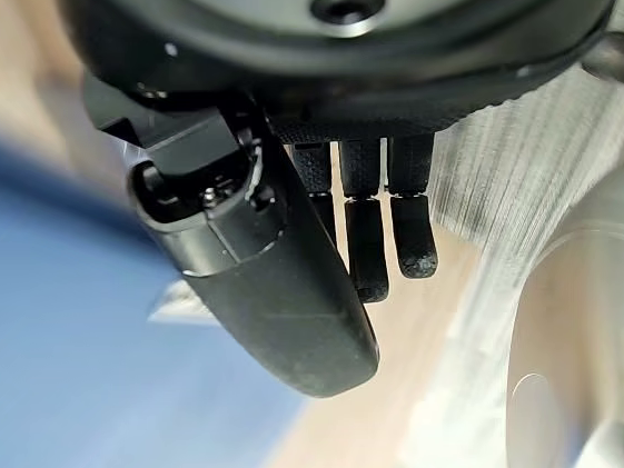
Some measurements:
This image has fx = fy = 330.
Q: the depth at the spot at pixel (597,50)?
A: Approx. 47.8 cm.
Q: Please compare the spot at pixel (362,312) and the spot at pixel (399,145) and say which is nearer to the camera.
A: The spot at pixel (362,312).
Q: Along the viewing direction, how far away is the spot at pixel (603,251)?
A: Approx. 9.9 cm.
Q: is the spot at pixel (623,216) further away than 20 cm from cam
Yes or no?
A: No.
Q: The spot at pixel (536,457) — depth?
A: Approx. 10.1 cm.
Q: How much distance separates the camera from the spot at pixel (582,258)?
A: Approx. 10.2 cm.
